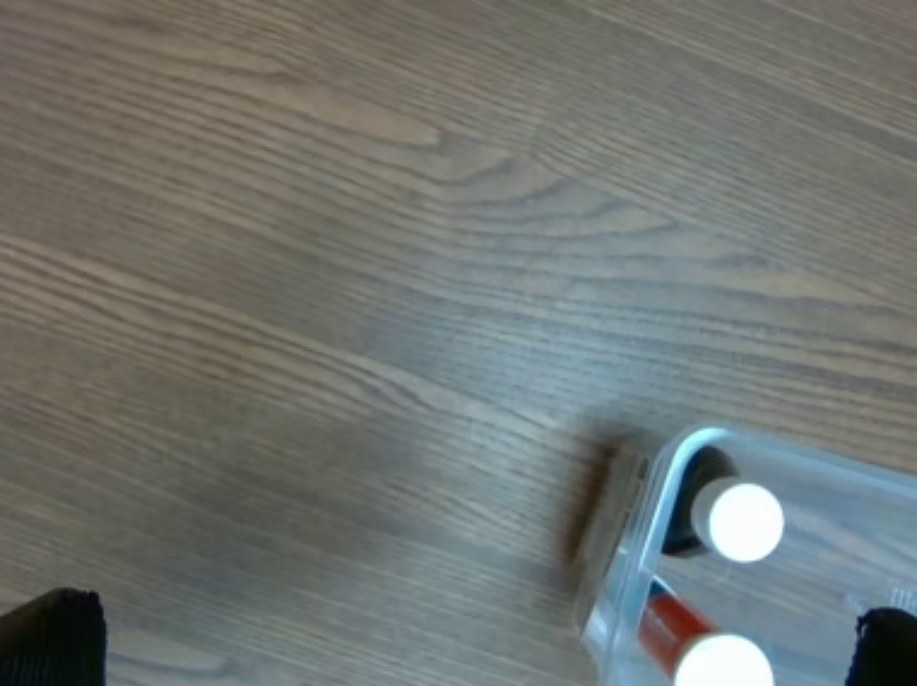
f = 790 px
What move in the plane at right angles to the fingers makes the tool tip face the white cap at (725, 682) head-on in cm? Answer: Correction is 8.6 centimetres to the right and 14.3 centimetres down.
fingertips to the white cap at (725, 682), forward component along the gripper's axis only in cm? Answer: Roughly 11.9 centimetres ahead of the tips.
